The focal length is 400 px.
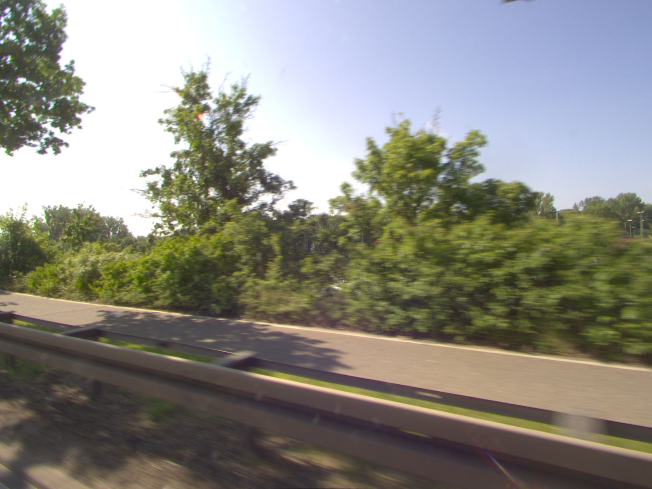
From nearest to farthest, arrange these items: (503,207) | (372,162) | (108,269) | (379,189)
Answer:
(503,207)
(372,162)
(379,189)
(108,269)

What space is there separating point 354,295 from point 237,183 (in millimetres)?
5953

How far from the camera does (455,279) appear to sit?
643 centimetres

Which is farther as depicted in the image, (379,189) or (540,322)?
(379,189)

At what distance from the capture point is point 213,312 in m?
7.95

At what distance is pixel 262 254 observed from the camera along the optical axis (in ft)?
28.5

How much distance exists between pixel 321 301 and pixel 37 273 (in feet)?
37.7

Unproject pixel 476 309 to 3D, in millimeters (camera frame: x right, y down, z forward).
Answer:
(2011, 839, 5353)

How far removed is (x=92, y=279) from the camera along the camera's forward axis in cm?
1153

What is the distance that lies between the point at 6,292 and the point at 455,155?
1497cm

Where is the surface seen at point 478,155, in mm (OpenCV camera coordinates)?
(3419, -1919, 9106)

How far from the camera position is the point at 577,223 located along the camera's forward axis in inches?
218

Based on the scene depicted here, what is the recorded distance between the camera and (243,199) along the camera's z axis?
1241 cm

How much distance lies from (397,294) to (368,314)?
53cm

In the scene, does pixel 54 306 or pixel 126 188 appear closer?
pixel 54 306

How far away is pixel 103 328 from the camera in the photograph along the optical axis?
23.5 feet

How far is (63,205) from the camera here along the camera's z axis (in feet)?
71.8

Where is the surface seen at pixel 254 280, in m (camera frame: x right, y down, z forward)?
(-1.47, 0.71, 8.24)

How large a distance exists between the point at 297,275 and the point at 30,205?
46.0 feet

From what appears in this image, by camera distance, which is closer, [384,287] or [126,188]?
[384,287]

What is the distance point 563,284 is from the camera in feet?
17.5

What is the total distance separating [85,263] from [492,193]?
37.3 feet

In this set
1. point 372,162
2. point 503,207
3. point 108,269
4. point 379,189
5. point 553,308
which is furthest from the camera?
point 108,269
